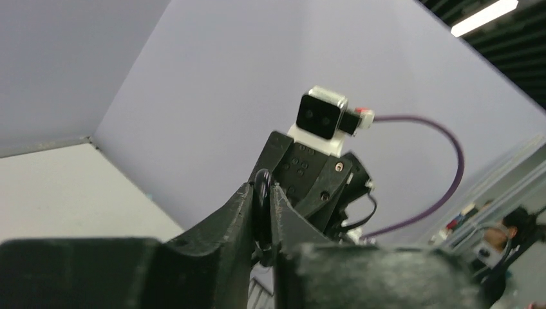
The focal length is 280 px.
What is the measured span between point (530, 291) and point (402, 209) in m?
2.491

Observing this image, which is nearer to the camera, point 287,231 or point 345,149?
point 287,231

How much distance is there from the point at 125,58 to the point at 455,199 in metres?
1.054

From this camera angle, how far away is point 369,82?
0.764 meters

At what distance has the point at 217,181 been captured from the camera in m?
0.910

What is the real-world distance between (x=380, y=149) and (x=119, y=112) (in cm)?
84.6

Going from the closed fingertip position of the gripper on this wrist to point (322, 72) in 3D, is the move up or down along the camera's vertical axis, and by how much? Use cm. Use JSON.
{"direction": "up", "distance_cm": 25.7}

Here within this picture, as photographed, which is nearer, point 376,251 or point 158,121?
point 376,251

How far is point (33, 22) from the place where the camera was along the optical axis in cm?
55.8

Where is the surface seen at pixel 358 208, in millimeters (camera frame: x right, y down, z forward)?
(265, 153, 848)

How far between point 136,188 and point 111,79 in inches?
13.74

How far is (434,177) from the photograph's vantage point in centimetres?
78.8

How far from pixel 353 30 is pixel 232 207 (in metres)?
0.771

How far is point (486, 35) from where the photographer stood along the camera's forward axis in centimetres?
327.4

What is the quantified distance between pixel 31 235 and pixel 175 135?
0.446m

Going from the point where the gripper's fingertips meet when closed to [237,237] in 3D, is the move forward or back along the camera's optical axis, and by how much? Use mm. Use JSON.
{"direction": "back", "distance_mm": 59}

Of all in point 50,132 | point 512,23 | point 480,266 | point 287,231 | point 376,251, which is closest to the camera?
point 376,251

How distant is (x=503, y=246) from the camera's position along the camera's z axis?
658mm

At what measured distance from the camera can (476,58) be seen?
705 millimetres

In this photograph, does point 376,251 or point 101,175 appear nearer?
point 376,251

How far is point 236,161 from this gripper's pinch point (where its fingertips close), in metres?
0.742

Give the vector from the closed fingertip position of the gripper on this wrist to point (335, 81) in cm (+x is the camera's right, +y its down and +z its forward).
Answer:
(18.5, -23.1, 63.1)

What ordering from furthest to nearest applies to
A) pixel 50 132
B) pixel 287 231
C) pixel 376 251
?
pixel 50 132, pixel 287 231, pixel 376 251

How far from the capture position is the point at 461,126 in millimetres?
744

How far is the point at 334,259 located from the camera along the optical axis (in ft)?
0.105

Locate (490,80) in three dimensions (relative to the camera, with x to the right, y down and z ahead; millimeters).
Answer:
(564, -199, 710)

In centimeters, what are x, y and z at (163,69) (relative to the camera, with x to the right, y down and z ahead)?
(-33.8, -27.9, 87.1)
